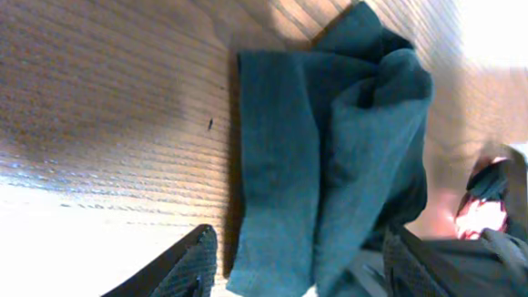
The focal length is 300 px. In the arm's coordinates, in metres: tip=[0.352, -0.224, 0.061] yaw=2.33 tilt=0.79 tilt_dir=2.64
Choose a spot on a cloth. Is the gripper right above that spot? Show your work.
Cloth: pixel (337, 97)
Spot straight below the gripper: (191, 177)
Offset right in the picture ≈ 0.092 m
Offset up in the picture ≈ 0.034 m
Picture right, in the arm's axes = (cos(yaw), sin(yaw)) = (cos(2.33), sin(2.33)) = (-0.688, 0.725)
Picture up, in the arm's axes = (-sin(yaw), cos(yaw)) = (-0.725, -0.688)
Move = offset right * picture right + offset up * picture up = 0.092 * (-0.688, 0.725) + 0.034 * (-0.725, -0.688) = (-0.088, 0.043) m
Target = tip + move = (0.352, -0.224) + (-0.088, 0.043) = (0.264, -0.181) m
Length of the move = sqrt((-0.088)^2 + 0.043^2) = 0.098 m
Lined up (within 0.02 m)? 0.098 >= 0.02, so no
